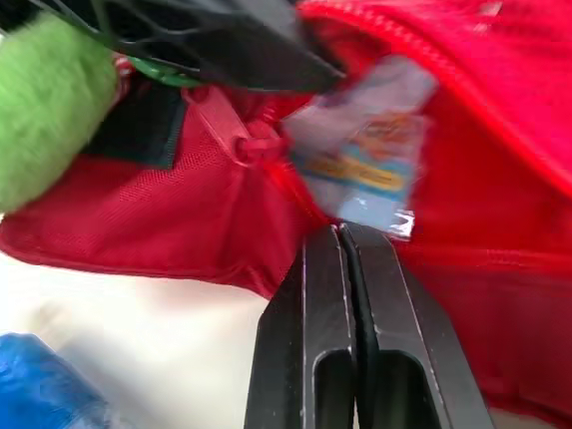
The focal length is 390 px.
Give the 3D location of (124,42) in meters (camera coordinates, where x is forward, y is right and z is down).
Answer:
(0.078, -0.032, -0.034)

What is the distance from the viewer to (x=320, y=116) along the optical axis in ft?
0.343

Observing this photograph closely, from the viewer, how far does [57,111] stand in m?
0.090

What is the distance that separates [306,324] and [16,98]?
0.262ft

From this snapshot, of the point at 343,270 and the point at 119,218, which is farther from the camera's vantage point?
the point at 119,218

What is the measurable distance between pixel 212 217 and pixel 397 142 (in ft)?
0.175

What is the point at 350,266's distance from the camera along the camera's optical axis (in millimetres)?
72

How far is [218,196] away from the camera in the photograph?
0.102 meters

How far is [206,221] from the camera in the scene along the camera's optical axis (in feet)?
0.340

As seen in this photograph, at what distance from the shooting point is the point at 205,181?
0.101 metres

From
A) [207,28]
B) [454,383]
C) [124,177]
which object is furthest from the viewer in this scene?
[124,177]

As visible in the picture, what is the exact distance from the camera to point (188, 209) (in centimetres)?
10.2

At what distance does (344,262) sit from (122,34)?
0.062 metres

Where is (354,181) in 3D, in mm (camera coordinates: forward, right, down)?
(103, 18, -9)

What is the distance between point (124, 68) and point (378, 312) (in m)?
0.087

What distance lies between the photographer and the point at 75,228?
0.333ft

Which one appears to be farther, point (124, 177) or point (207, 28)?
point (124, 177)

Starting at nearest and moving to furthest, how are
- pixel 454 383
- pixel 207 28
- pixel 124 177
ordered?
pixel 454 383
pixel 207 28
pixel 124 177

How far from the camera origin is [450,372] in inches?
2.15

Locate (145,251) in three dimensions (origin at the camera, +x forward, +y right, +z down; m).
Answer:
(0.104, -0.037, 0.010)

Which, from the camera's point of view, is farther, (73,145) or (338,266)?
(73,145)

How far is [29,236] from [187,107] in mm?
53

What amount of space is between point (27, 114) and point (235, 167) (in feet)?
0.156
